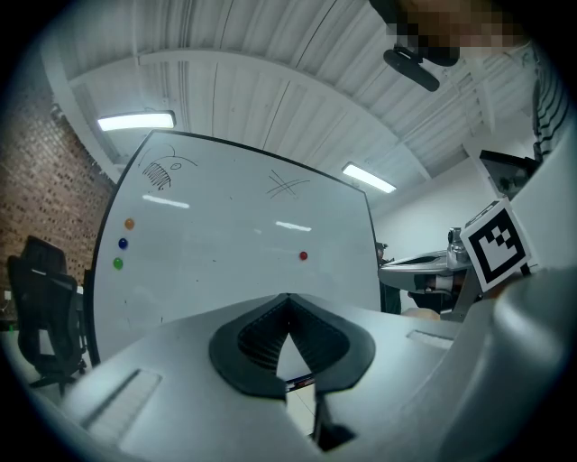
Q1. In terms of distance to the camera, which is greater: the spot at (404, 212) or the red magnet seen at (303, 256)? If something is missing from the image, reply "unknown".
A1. the spot at (404, 212)

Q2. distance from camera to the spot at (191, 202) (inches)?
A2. 14.3 in

